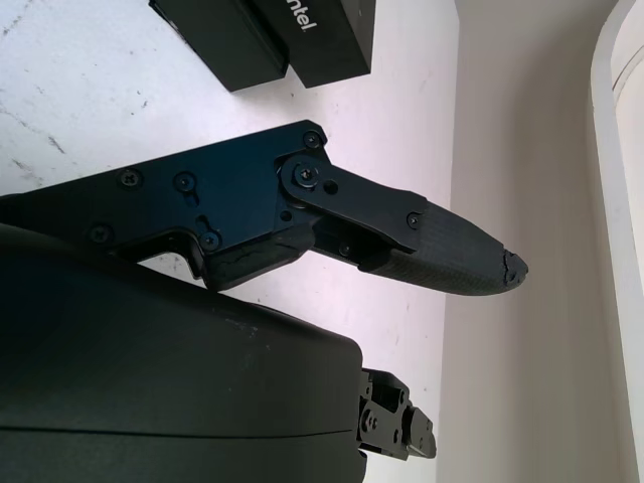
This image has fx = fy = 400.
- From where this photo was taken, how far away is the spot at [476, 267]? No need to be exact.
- 10 cm.
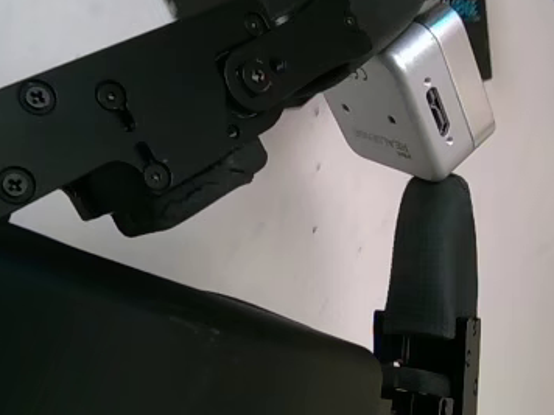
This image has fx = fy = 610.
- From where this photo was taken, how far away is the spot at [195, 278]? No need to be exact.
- 21 cm.
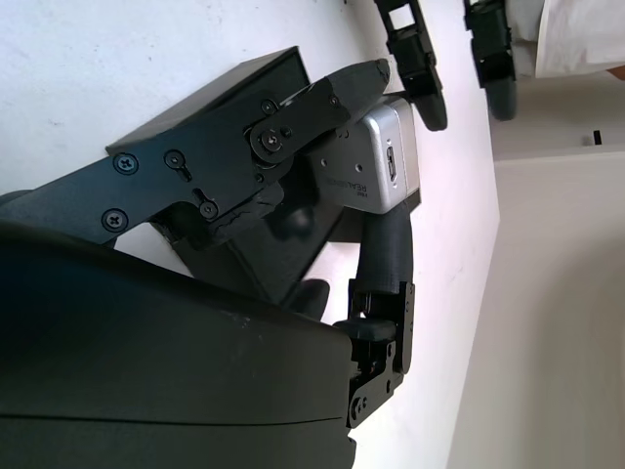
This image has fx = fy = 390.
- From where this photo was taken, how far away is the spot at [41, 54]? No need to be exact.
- 13 cm.
